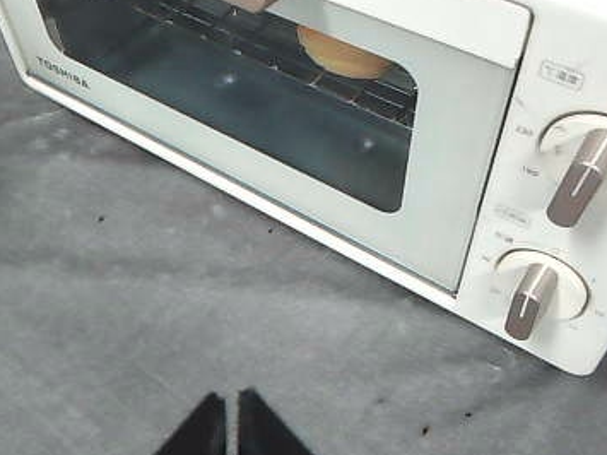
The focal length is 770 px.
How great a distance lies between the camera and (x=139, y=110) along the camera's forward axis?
0.430 meters

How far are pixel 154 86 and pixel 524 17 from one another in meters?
0.238

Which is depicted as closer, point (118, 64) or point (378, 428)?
point (378, 428)

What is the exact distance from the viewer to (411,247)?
14.38 inches

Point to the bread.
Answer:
(346, 53)

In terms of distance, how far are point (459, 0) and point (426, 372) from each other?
196 mm

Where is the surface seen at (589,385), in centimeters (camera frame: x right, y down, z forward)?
(13.5, 7.5, 38.3)

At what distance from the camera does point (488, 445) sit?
14.34 inches

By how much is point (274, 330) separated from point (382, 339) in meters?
0.055

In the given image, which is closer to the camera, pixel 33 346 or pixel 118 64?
pixel 33 346

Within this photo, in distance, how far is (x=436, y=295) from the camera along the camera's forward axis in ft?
1.240

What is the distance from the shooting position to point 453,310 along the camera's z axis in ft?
1.242

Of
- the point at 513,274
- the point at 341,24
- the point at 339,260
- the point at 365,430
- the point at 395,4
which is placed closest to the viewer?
the point at 395,4

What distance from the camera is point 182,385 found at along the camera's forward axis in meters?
0.379

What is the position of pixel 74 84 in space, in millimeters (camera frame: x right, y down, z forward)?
(-136, -85, 450)

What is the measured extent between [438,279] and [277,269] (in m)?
0.093

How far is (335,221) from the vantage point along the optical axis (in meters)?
0.389

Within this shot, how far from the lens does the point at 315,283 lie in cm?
41.7
